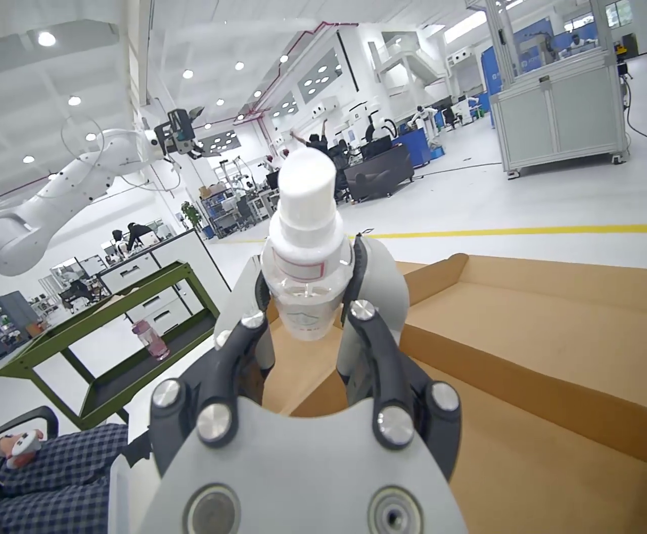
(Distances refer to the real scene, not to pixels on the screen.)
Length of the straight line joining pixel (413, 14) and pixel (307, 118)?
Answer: 382.0 cm.
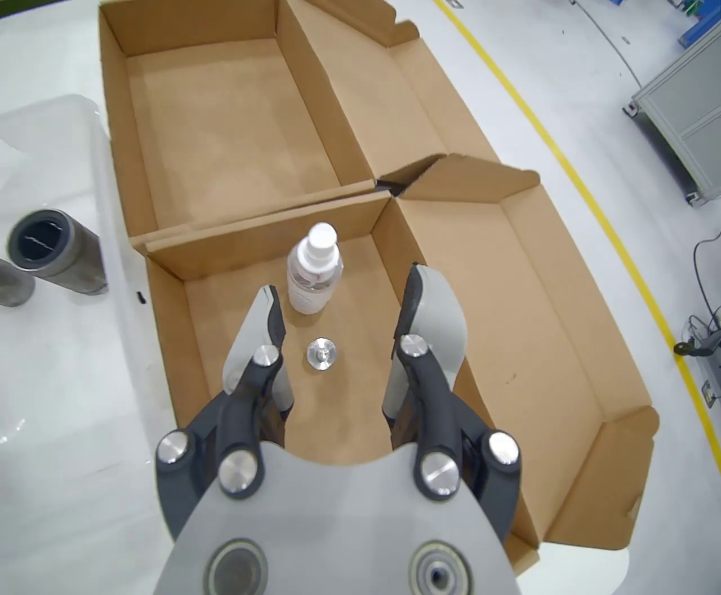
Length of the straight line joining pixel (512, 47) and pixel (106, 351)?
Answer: 261.2 cm.
